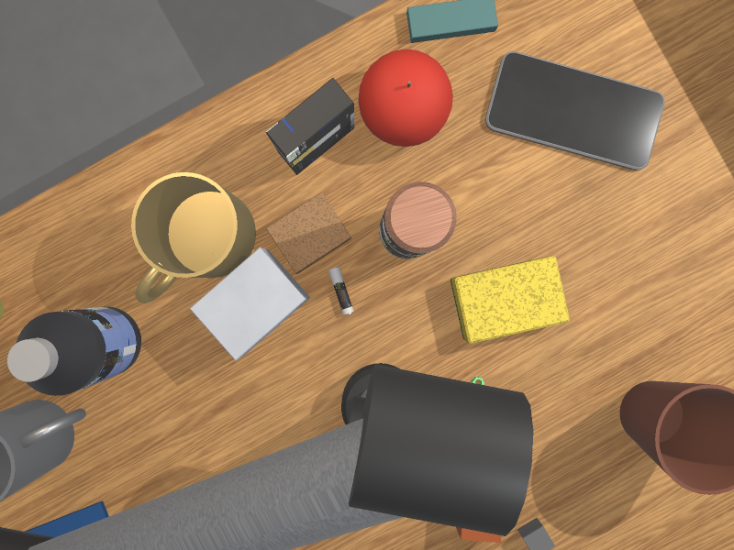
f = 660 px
Estimate how far from the lens the spot at pixel (691, 41) is. Give it in inches. No need to be exact.
24
What's the length of the vector from the box at (250, 302) to the block at (451, 19)? Give it in inches. No need to be exact.
12
how much farther is the block at (451, 19) compared to the mug at (27, 444)
Give it in inches. No need to be exact.
3
Farther one, the spot at pixel (13, 61) or the sponge at (509, 300)?
spot at pixel (13, 61)
Which is nearer to the camera, would you say: the spot at pixel (290, 92) or the spot at pixel (100, 368)?
spot at pixel (100, 368)
Depth of the box at (250, 302) from the viewer? Give it in inches. No need to be exact.
22
